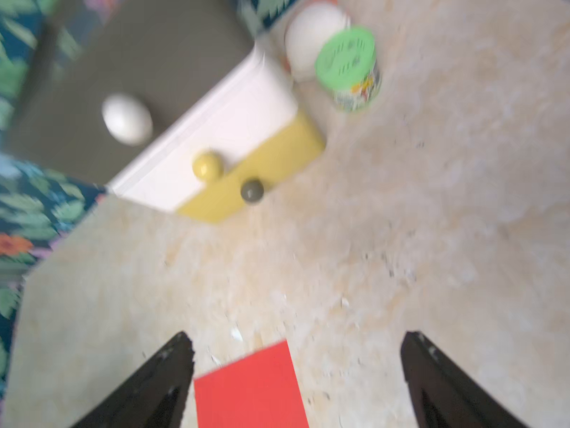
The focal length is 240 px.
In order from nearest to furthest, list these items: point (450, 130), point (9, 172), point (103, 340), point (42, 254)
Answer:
point (450, 130) < point (103, 340) < point (9, 172) < point (42, 254)

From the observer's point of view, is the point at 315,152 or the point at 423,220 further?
the point at 315,152

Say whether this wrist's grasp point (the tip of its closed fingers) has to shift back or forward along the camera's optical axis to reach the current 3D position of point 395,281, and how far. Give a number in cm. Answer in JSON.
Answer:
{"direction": "forward", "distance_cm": 13.0}

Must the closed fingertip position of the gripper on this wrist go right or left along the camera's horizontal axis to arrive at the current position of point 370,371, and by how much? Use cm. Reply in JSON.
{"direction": "right", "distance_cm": 7.4}

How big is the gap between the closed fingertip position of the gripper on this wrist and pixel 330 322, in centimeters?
16.6

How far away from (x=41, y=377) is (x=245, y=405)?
0.544 meters

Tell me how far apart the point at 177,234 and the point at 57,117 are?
253mm

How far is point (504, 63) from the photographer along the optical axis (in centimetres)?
22.6

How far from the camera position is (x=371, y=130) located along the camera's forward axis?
0.909 ft

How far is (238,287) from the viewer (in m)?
0.316

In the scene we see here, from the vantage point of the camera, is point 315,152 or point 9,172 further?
point 9,172

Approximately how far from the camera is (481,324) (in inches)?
7.37

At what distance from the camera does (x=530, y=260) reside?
18.2cm

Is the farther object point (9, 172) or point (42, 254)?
point (42, 254)

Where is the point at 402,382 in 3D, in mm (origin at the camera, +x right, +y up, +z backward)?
(101, -133, -204)

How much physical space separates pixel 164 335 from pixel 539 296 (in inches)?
16.94

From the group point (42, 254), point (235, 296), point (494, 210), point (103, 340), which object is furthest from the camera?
point (42, 254)

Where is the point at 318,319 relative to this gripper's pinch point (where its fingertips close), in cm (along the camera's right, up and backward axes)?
(3.3, -5.5, -15.7)

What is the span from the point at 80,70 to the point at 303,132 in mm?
180

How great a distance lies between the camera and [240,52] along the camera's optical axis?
0.173 m

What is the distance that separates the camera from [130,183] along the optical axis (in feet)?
0.802

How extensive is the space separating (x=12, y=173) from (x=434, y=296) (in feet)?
2.559

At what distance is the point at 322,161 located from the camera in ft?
0.981

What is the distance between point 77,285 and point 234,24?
0.635m

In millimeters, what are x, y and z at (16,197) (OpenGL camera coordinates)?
(-607, 35, -558)

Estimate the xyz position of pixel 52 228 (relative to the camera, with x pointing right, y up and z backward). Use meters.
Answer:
(-0.611, -0.034, -0.648)

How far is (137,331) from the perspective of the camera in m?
0.399
